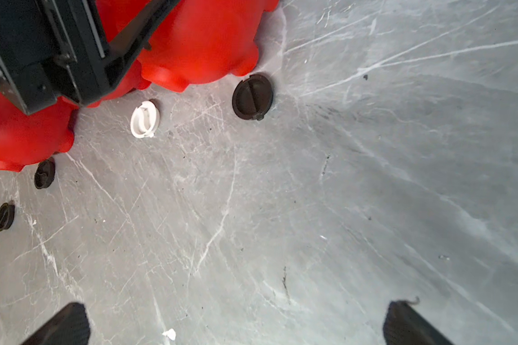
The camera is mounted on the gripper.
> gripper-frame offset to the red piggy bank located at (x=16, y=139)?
Shift 9.1 inches left, 1.8 inches down and 8.7 inches forward.
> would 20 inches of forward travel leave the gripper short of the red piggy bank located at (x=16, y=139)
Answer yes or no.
No
